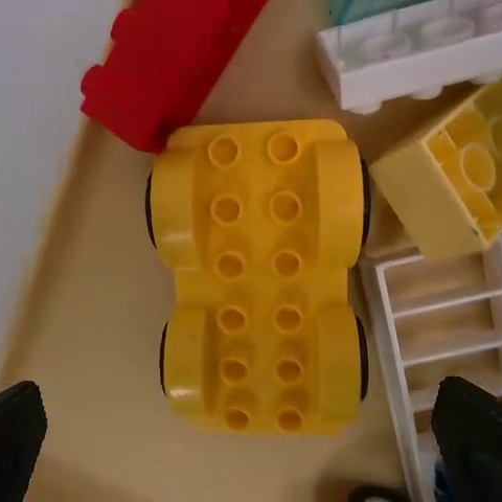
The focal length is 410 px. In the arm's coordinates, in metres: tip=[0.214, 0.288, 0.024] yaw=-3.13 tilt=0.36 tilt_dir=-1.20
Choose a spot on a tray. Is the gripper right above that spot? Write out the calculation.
Tray: at (105, 315)
Going straight down, the gripper lands at: (250, 365)
Offset right in the image ≈ -0.058 m
Offset up in the image ≈ 0.005 m
Image right, in the arm's axes = (cos(yaw), sin(yaw)) = (cos(-3.13), sin(-3.13)) = (-1.000, -0.012)
Image up, in the arm's axes = (-sin(yaw), cos(yaw)) = (0.012, -1.000)
Move = offset right × image right + offset up × image up = -0.058 × (-1.000, -0.012) + 0.005 × (0.012, -1.000) = (0.058, -0.004) m
Goal = tip + move = (0.214, 0.288) + (0.058, -0.004) = (0.272, 0.284) m
Length of the move = √(0.058² + (-0.004)²) = 0.058 m
Lined up (within 0.02 m)? 0.058 ≥ 0.02, so no
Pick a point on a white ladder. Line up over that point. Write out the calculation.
White ladder: at (398, 366)
Going straight down, the gripper lands at: (250, 365)
Offset right in the image ≈ 0.046 m
Offset up in the image ≈ -0.006 m
Image right, in the arm's axes = (cos(yaw), sin(yaw)) = (cos(-3.13), sin(-3.13)) = (-1.000, -0.012)
Image up, in the arm's axes = (-sin(yaw), cos(yaw)) = (0.012, -1.000)
Move = offset right × image right + offset up × image up = 0.046 × (-1.000, -0.012) + (-0.006) × (0.012, -1.000) = (-0.046, 0.005) m
Goal = tip + move = (0.214, 0.288) + (-0.046, 0.005) = (0.168, 0.293) m
Length of the move = √((-0.046)² + 0.005²) = 0.046 m
Lined up before moving (within 0.02 m)? 0.046 ≥ 0.02, so no
